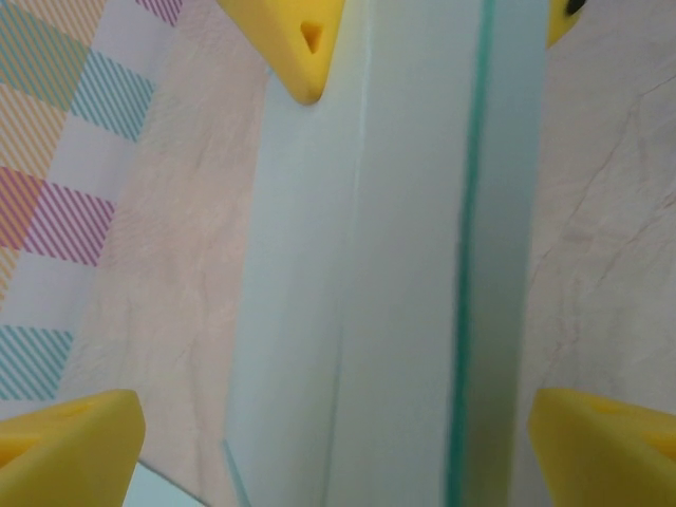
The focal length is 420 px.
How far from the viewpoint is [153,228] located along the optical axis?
0.443 metres

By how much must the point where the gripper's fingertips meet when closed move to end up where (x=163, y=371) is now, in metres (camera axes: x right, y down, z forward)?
(-0.148, 0.066, 0.266)

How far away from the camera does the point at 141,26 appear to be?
0.549 m

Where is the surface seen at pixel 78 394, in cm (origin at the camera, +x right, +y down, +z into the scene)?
(-28.5, 15.7, 46.2)

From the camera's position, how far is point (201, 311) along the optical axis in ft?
1.130

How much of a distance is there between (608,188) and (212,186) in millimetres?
312

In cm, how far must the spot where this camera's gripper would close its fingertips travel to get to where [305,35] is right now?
8.4

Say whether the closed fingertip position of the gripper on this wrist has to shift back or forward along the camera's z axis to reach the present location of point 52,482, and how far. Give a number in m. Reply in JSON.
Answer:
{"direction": "back", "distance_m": 0.027}

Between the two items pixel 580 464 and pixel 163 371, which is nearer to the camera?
pixel 580 464

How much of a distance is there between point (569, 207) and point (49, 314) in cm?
56.6

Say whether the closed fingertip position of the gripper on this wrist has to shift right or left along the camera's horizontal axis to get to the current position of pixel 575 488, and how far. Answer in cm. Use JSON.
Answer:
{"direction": "right", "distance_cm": 4.6}

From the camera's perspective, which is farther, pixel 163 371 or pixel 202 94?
pixel 202 94

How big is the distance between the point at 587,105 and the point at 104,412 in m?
0.216

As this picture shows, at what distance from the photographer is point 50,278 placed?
50.4 centimetres

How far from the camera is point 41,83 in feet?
1.573

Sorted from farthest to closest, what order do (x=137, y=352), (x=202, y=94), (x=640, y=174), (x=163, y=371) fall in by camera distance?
(x=202, y=94), (x=137, y=352), (x=163, y=371), (x=640, y=174)

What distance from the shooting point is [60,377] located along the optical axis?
19.93 inches

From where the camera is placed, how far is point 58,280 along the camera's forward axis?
1.675 feet

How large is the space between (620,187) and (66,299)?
0.579 metres

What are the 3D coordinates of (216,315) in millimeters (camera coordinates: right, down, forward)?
(-92, 48, 330)

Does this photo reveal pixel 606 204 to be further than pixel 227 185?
No

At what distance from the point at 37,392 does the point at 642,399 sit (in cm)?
60.7

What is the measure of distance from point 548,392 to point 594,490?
0.019 metres

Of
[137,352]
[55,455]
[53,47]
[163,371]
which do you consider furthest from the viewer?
[53,47]

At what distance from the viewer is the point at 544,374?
17.0 centimetres

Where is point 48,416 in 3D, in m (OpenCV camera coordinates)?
(-0.053, 0.030, 0.077)

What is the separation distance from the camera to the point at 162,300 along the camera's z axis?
39.2 centimetres
